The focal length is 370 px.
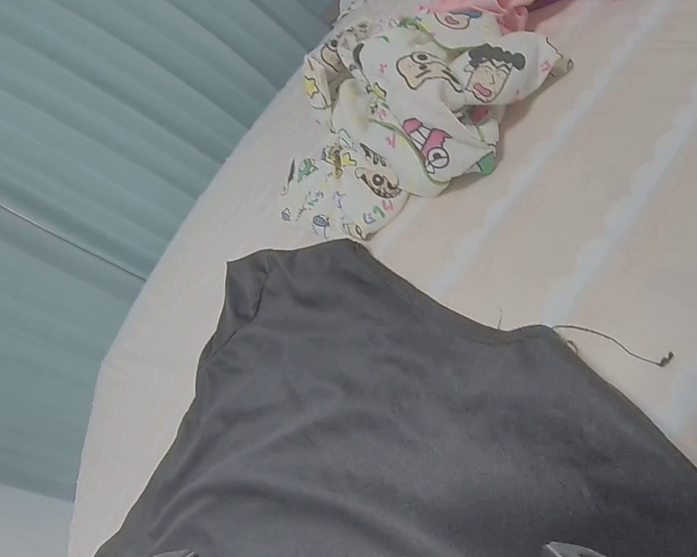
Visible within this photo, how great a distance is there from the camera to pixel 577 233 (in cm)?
19.0

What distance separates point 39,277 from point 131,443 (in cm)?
130.5

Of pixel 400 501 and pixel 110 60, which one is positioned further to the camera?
pixel 110 60

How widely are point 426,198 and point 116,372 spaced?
104.6 centimetres

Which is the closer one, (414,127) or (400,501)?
(400,501)

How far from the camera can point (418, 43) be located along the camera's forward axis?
27.5 cm

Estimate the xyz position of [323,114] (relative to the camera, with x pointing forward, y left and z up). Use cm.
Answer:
(38.2, 2.6, 16.9)

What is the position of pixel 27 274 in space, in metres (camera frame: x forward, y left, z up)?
(1.354, 1.384, 0.090)

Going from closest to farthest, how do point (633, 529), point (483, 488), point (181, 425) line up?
point (633, 529), point (483, 488), point (181, 425)

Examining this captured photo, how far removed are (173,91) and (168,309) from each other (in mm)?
1048

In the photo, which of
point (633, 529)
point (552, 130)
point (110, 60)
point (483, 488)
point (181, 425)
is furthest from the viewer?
point (110, 60)

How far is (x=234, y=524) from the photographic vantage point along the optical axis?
0.804 feet

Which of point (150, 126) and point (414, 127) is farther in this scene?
point (150, 126)

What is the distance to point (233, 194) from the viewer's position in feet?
2.73

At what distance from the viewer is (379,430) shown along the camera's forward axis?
0.20 metres

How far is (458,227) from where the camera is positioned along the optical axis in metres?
0.26

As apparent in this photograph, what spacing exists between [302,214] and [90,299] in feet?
5.11

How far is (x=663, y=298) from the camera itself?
13.8cm

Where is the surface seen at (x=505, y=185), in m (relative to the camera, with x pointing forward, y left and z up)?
(0.250, -0.106, 0.067)

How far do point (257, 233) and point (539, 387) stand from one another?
0.47m

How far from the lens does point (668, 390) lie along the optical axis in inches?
4.58

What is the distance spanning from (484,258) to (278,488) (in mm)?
209

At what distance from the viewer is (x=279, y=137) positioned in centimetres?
79.3
